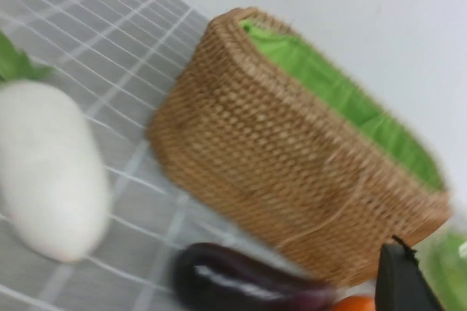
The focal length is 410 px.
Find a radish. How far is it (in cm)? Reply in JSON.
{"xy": [44, 169], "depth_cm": 22.6}
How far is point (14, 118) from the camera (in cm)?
24.1
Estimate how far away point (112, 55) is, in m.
0.44
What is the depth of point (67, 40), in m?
0.41
